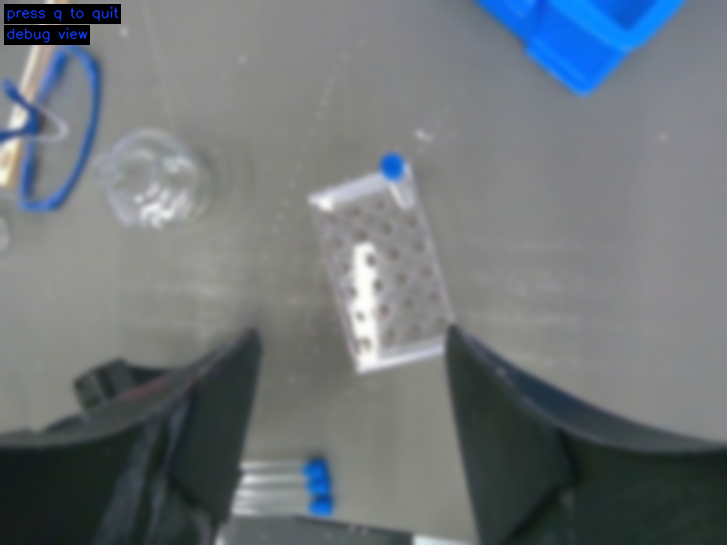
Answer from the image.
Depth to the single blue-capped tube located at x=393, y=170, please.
10.4 inches
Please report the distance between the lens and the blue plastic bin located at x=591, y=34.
9.4 inches
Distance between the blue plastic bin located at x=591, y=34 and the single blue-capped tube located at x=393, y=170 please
5.1 inches
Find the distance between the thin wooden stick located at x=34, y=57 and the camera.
15.1 inches
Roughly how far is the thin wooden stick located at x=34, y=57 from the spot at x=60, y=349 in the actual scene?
10.2 inches
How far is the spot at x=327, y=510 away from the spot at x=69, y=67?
17.3 inches
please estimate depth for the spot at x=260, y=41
14.1 inches
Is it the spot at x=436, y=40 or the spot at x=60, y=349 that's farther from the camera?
The spot at x=60, y=349
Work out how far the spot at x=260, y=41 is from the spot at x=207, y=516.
14.2 inches
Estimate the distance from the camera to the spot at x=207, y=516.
3.8 inches
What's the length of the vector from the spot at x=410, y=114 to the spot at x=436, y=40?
2.3 inches
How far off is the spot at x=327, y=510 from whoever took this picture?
13.8 inches
